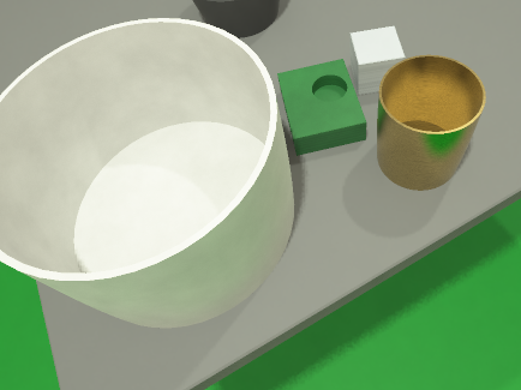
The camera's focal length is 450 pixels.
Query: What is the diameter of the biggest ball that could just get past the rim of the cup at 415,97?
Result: 0.078 metres
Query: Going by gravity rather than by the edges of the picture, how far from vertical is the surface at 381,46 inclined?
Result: 90°
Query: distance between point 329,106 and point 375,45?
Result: 0.081 metres
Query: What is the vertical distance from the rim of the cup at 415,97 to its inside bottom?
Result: 0.085 metres
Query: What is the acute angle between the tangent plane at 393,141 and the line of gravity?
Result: 1°
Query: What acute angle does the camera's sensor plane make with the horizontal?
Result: 30°
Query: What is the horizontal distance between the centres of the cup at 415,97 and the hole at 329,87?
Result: 0.106 metres
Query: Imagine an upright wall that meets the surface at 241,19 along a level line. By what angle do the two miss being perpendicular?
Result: 79°
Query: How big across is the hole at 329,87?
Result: 0.036 metres
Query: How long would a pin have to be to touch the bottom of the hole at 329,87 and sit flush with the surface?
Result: 0.015 metres
